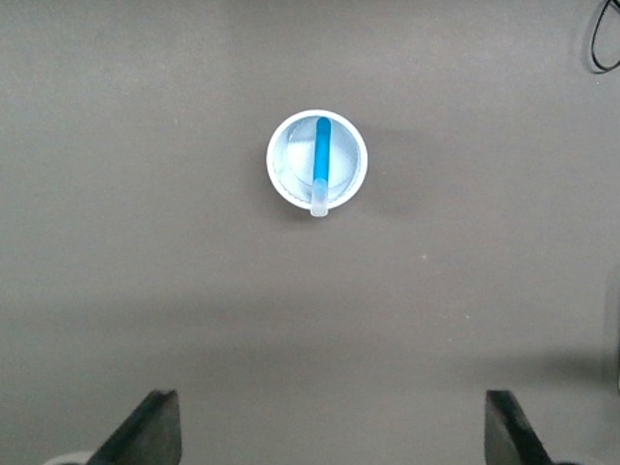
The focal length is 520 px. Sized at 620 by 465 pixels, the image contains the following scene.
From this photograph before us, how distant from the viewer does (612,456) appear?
1.982 ft

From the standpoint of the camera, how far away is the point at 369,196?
22.58 inches

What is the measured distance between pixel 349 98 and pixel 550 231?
10.50 inches

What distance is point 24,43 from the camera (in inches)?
22.89

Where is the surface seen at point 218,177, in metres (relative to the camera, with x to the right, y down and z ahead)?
(-0.100, -0.061, 0.587)

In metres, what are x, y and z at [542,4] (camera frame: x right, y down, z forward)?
(0.240, -0.236, 0.515)

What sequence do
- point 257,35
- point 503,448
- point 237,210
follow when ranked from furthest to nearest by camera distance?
point 237,210 → point 257,35 → point 503,448

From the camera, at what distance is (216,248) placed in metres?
0.60

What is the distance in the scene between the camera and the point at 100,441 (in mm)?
669

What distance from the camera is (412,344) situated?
60.2 centimetres

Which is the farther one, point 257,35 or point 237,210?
point 237,210

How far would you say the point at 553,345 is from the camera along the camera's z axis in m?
0.58

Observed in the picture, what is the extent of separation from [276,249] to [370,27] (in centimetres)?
26.0

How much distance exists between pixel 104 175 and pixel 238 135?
0.517ft

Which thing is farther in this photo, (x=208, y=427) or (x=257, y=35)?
(x=208, y=427)

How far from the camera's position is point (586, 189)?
547 mm

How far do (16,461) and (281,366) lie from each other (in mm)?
360

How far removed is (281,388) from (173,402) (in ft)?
1.63

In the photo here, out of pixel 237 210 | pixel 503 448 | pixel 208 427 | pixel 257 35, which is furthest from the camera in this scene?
pixel 208 427

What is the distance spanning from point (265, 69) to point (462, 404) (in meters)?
0.45

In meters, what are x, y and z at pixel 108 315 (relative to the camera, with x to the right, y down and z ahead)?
(-0.234, 0.097, 0.634)

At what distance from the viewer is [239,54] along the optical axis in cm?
55.9

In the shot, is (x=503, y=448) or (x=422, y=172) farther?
(x=422, y=172)
